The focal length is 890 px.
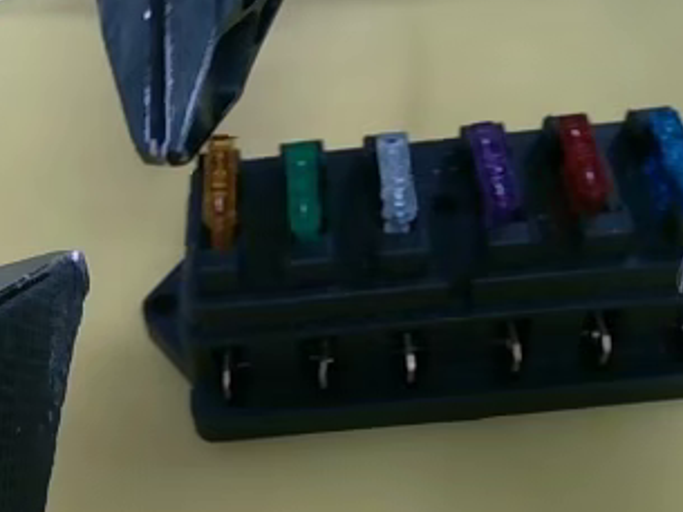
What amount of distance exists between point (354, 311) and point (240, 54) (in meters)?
0.047

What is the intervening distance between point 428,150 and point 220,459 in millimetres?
68

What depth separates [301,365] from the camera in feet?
0.509

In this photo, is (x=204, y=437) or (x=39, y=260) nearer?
(x=39, y=260)

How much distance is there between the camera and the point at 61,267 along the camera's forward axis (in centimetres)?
9.5

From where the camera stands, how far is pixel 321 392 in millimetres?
159

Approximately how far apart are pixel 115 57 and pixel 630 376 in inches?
4.08

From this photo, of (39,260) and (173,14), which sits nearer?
(39,260)

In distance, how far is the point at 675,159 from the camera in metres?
0.155

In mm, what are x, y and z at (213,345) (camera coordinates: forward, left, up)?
(150, 22, -15)

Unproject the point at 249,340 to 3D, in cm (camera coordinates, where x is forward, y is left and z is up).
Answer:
(14.9, 1.6, -1.4)

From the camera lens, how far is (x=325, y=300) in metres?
0.147

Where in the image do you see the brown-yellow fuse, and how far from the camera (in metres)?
[222, 188], 0.151 metres

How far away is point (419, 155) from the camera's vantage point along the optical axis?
164 millimetres

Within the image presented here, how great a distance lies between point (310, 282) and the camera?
0.148 meters

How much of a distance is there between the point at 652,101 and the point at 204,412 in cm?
12.9

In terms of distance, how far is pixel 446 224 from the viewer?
15.6 centimetres
